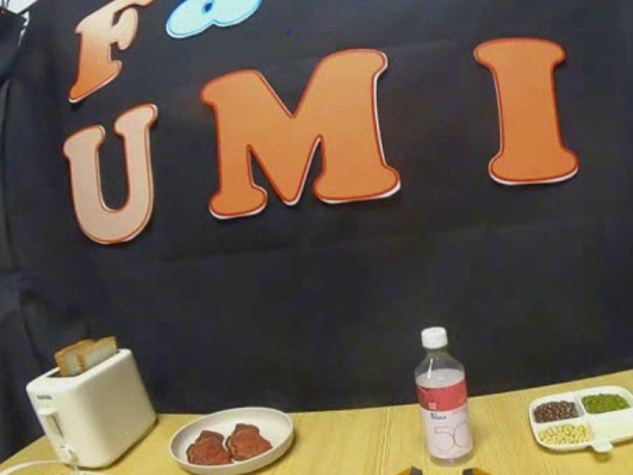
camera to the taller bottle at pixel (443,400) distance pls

around 450 millimetres

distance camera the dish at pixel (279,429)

around 619 millimetres

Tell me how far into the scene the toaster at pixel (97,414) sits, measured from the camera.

around 575 millimetres

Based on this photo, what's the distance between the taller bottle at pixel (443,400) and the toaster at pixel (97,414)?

around 494 millimetres

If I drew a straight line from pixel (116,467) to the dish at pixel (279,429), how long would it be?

around 270 millimetres

